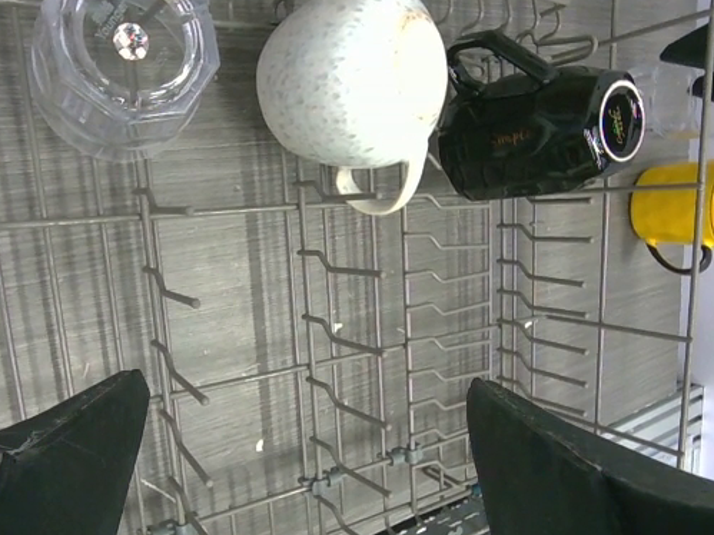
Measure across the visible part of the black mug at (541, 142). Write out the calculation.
Actual size ≈ 8.3 cm
Endpoints: (541, 57), (541, 193)
Size in the image = 193 − 57 = 136 px
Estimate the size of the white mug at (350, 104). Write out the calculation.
Actual size ≈ 9.8 cm
Endpoints: (304, 158), (429, 14)
Size in the image = √((429 − 304)² + (158 − 14)²) = 191 px
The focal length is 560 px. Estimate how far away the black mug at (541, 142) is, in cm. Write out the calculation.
Distance from the camera = focal length × actual size ÷ size in the image = 560 × 8.3 ÷ 136 = 34.2 cm
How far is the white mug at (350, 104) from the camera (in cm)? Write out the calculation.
Distance from the camera = focal length × actual size ÷ size in the image = 560 × 9.8 ÷ 191 = 28.7 cm
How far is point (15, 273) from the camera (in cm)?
31.8
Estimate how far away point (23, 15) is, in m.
0.30
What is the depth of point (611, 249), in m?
0.60
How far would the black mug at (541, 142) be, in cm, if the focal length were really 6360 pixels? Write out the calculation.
Distance from the camera = focal length × actual size ÷ size in the image = 6360 × 8.3 ÷ 136 = 388.1 cm
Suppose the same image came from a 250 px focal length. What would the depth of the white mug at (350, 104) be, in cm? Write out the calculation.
Distance from the camera = focal length × actual size ÷ size in the image = 250 × 9.8 ÷ 191 = 12.8 cm
